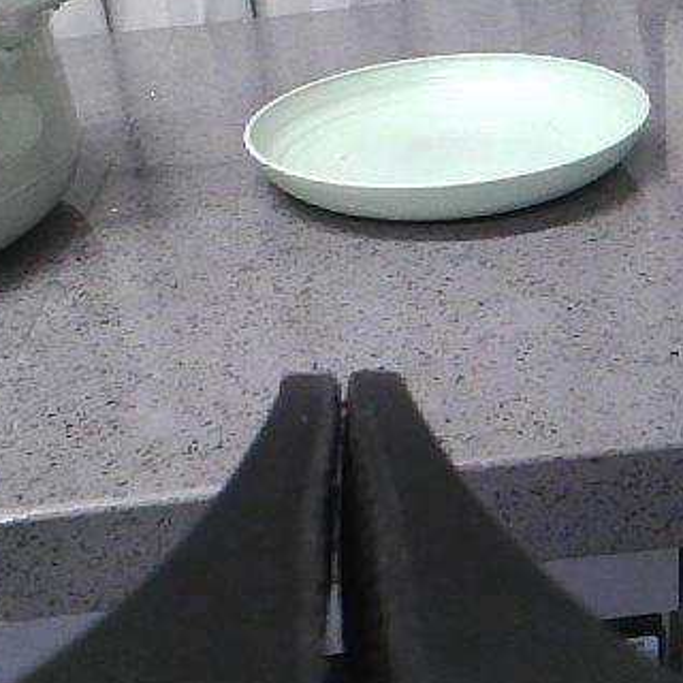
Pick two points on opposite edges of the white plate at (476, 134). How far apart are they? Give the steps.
Actual size ≈ 19.0 cm
Endpoints: (250, 155), (645, 119)
Size in the image = √((645 - 250)² + (155 - 119)²) = 397 px
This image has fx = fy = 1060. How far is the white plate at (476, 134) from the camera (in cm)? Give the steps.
Distance = focal length · actual size / size in the image = 1060 · 19.0 / 397 = 50.7 cm
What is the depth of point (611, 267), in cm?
41.8
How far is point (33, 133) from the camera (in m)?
0.47
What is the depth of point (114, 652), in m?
0.07
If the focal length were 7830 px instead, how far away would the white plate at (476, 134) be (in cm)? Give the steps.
Distance = focal length · actual size / size in the image = 7830 · 19.0 / 397 = 374.7 cm
